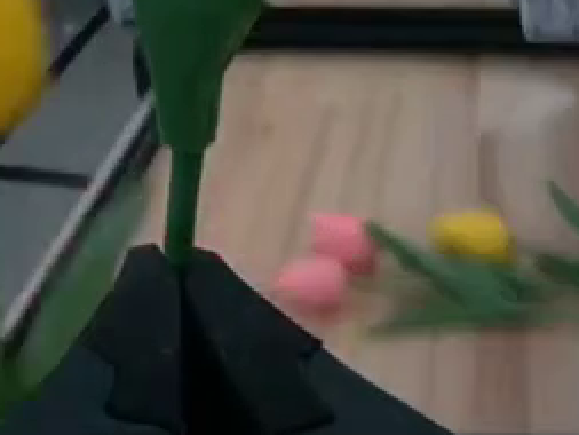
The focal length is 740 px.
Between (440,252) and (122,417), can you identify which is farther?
(440,252)

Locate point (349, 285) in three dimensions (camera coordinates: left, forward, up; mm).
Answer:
(-35, 501, -43)

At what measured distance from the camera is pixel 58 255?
506mm

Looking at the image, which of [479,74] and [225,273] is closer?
[225,273]

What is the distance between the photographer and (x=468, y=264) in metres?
0.494

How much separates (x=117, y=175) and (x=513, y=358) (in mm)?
304

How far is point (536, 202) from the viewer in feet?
1.845

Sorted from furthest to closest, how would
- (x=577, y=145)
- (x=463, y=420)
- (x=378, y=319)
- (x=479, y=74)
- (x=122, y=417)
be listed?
1. (x=479, y=74)
2. (x=577, y=145)
3. (x=378, y=319)
4. (x=463, y=420)
5. (x=122, y=417)

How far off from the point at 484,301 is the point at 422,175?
13.6 centimetres

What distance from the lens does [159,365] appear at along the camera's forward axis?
0.071 meters

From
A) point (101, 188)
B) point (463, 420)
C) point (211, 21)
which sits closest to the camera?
point (211, 21)

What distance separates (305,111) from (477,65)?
163mm

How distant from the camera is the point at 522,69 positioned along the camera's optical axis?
699 mm

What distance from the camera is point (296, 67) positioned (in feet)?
2.372

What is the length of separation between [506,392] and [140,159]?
317 millimetres

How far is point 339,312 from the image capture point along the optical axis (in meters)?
0.485

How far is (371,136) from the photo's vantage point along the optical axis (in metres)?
0.633

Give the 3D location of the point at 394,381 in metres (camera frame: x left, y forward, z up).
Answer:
(-0.055, 0.447, -0.091)

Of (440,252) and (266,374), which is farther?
(440,252)

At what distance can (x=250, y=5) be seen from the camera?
88 mm

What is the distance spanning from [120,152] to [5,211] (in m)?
1.439

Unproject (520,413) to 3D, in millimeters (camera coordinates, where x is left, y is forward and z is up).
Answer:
(-116, 432, -101)

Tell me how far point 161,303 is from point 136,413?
25 mm
